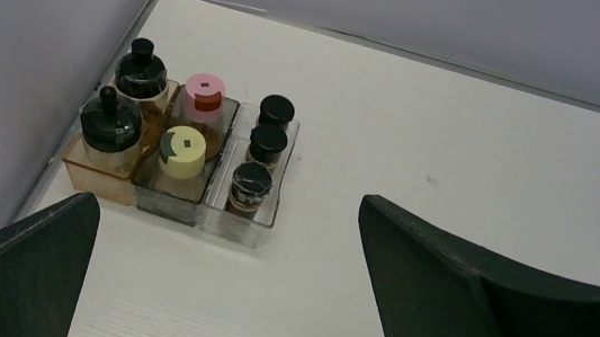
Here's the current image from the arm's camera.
* **the pale-yellow-capped jar seen at (184, 152) major axis length:** 76 mm
* **the pale-yellow-capped jar seen at (184, 152) breadth:** 47 mm
* **true distance the pale-yellow-capped jar seen at (184, 152) to the pink-capped jar seen at (206, 89):** 92 mm
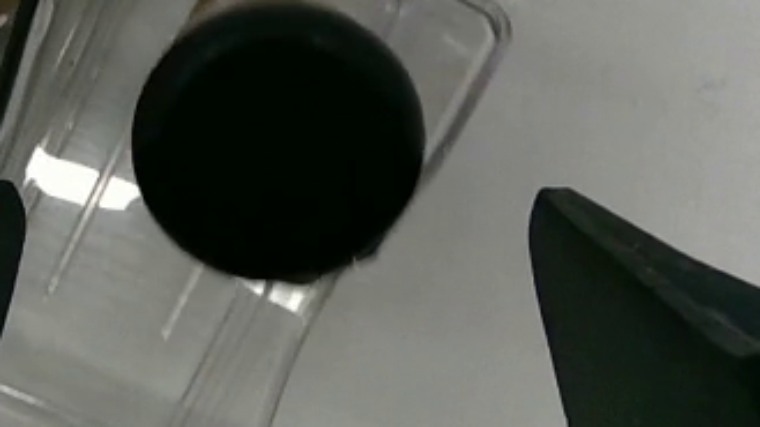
* **the black-capped jar breadth:** 39 mm
